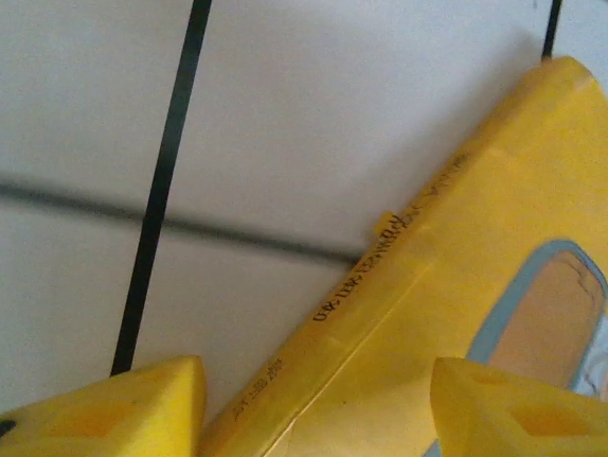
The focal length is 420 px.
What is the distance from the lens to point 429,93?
113mm

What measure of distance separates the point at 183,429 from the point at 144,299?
0.095ft

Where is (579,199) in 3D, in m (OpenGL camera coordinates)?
(0.076, 0.008, -0.113)

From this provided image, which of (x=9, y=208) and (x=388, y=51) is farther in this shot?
(x=388, y=51)

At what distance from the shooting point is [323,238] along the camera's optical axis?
0.10 m

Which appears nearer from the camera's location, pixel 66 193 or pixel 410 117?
pixel 66 193

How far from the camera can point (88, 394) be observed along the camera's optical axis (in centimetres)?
7.3

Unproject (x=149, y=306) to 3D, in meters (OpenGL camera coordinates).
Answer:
(-0.034, -0.017, -0.094)

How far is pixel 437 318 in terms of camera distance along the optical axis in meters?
0.10

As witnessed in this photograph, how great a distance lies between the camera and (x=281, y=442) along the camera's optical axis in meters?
0.09

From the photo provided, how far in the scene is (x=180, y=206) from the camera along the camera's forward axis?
9.5 centimetres

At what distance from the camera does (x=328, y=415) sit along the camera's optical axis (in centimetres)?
9.1

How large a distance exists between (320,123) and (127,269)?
0.06 metres

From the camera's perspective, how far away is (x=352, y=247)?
0.11 meters

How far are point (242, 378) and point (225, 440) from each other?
0.58 inches

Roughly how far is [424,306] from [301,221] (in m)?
0.04

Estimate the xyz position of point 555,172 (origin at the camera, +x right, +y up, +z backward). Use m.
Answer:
(0.067, 0.015, -0.110)

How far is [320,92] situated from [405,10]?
0.110 feet

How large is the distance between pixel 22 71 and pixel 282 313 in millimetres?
76

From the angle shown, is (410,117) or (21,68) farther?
(410,117)

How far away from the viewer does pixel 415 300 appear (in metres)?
0.10
